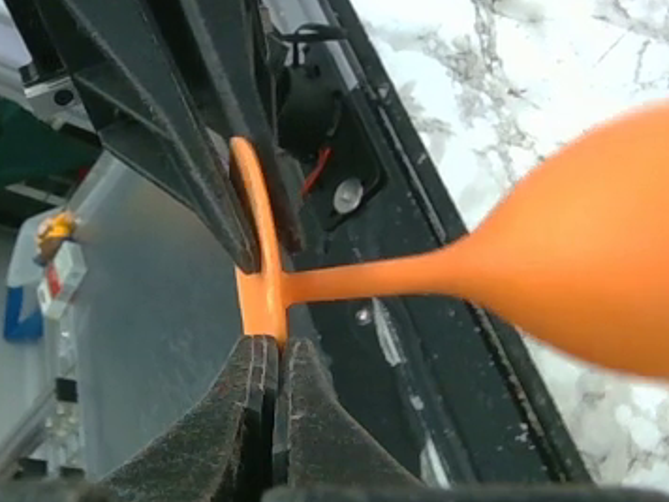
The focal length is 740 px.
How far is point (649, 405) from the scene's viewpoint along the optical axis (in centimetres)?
37.3

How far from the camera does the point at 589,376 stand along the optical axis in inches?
15.80

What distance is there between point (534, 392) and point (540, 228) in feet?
0.886

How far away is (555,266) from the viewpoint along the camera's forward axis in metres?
0.174

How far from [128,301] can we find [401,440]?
452 mm

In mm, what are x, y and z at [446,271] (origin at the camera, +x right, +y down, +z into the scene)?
(27, 5, 183)

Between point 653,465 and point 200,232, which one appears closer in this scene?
point 653,465

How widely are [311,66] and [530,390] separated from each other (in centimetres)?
36.9

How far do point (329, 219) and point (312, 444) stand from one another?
0.514m

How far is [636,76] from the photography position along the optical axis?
430mm

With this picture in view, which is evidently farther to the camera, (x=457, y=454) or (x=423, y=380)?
(x=423, y=380)

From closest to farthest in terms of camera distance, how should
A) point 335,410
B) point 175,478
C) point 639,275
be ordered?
point 175,478
point 335,410
point 639,275

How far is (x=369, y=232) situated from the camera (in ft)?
1.851

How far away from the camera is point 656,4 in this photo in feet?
1.420

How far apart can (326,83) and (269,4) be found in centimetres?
19.2

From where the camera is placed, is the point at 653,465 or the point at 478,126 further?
the point at 478,126

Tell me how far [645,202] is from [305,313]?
438 mm

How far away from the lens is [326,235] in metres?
0.597

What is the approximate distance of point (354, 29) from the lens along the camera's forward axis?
0.650 metres

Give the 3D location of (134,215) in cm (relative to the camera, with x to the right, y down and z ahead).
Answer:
(-24.3, -4.3, 88.6)

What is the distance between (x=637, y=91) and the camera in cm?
42.7

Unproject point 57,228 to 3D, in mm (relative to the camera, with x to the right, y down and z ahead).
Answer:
(-377, -31, 988)

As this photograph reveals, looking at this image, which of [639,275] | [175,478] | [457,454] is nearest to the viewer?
[175,478]
